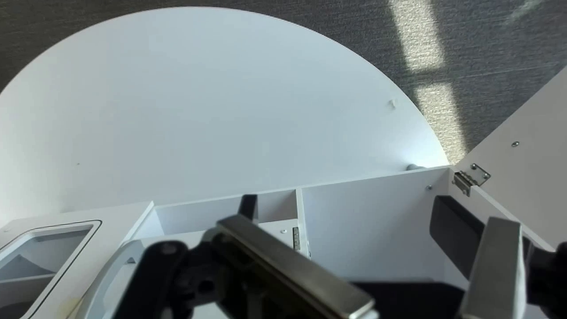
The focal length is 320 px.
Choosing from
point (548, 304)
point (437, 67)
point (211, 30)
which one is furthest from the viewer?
point (437, 67)

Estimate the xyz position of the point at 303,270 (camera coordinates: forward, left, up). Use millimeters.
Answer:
(87, -5, -29)

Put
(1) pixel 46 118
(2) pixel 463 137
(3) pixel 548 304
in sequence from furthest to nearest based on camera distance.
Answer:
(2) pixel 463 137
(1) pixel 46 118
(3) pixel 548 304

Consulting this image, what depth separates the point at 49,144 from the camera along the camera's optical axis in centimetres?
59.5

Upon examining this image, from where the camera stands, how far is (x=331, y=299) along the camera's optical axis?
75 millimetres

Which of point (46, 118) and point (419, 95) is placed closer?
point (46, 118)

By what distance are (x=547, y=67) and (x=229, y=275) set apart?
1.702m

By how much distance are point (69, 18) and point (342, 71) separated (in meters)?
1.228

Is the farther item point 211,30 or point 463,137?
point 463,137

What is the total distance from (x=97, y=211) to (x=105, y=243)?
129mm

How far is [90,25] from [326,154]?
118.2 cm

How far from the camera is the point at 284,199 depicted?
1.822 feet

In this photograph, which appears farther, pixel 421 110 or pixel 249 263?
pixel 421 110

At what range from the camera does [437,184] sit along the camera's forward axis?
54.4 cm

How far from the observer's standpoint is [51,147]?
59.7 centimetres

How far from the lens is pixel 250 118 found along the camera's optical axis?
0.579 m

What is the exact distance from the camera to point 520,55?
1319mm

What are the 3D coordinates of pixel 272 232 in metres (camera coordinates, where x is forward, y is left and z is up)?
(0.417, 0.016, -0.091)

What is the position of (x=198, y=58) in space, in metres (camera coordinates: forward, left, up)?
(0.546, 0.145, 0.173)

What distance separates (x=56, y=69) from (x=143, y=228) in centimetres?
31.1

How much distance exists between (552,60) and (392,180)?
128.2cm

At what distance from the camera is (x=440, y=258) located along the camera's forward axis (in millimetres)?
593

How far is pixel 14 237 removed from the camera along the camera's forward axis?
1.698 ft
